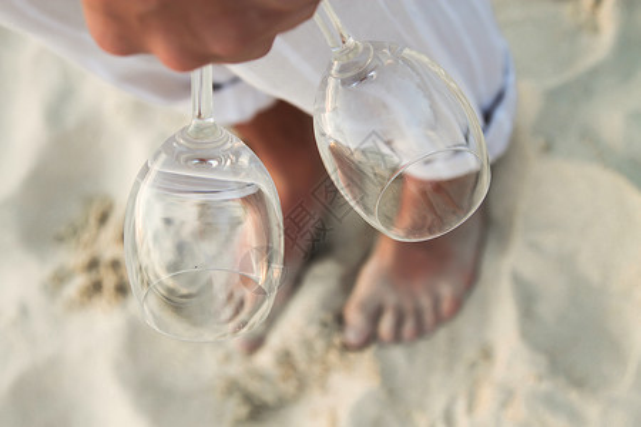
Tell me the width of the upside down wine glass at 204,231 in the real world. ~78 mm
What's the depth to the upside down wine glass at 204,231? ~594 mm
